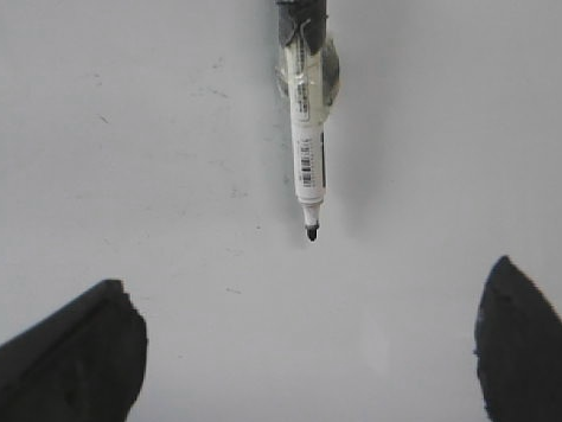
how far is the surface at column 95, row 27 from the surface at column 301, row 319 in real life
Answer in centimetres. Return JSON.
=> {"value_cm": 17.9}
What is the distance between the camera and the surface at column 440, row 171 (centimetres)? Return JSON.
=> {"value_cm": 28.5}
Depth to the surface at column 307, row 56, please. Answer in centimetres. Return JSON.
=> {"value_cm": 23.9}
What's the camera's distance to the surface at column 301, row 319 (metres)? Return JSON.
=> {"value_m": 0.321}
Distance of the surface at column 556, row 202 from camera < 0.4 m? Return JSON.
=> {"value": true}
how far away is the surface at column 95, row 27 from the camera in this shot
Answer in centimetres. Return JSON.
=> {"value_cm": 26.2}
